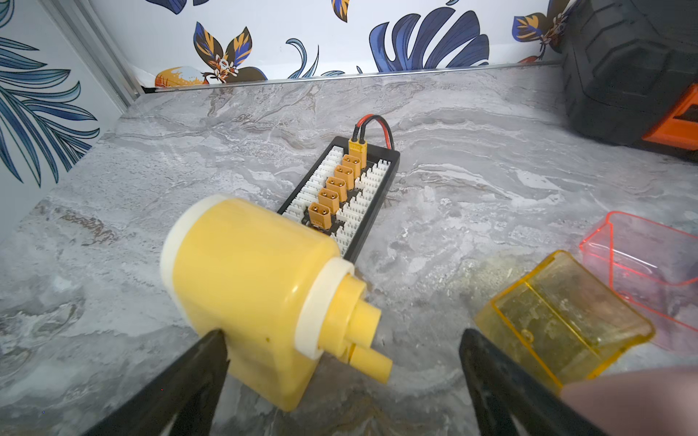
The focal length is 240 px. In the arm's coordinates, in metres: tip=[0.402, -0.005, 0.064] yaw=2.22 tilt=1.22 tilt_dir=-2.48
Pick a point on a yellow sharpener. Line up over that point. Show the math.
Yellow sharpener: at (258, 277)
Going straight down, the gripper lands at: (344, 344)
Gap right in the picture ≈ -0.027 m
Gap up in the picture ≈ 0.011 m
Picture right, in the arm's axes = (cos(yaw), sin(yaw)) = (cos(2.22), sin(2.22)) = (-0.605, 0.797)
Picture up, in the arm's axes = (-sin(yaw), cos(yaw)) = (-0.797, -0.605)
Move = gap right · picture right + gap up · picture up = -0.027 · (-0.605, 0.797) + 0.011 · (-0.797, -0.605) = (0.008, -0.028) m
New position = tip + move = (0.402, -0.005) + (0.008, -0.028) = (0.410, -0.033) m
Distance to move = √(0.008² + (-0.028)²) = 0.029 m
Lined up before moving (within 0.02 m)? 0.029 ≥ 0.02, so no
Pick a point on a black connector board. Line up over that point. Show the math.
Black connector board: at (352, 221)
Going straight down, the gripper lands at: (344, 344)
Gap right in the picture ≈ 0.005 m
Gap up in the picture ≈ 0.086 m
Picture right, in the arm's axes = (cos(yaw), sin(yaw)) = (cos(2.22), sin(2.22)) = (-0.605, 0.797)
Picture up, in the arm's axes = (-sin(yaw), cos(yaw)) = (-0.797, -0.605)
Move = gap right · picture right + gap up · picture up = 0.005 · (-0.605, 0.797) + 0.086 · (-0.797, -0.605) = (-0.072, -0.048) m
New position = tip + move = (0.402, -0.005) + (-0.072, -0.048) = (0.330, -0.053) m
Distance to move = √((-0.072)² + (-0.048)²) = 0.087 m
Lined up before moving (within 0.02 m)? 0.087 ≥ 0.02, so no
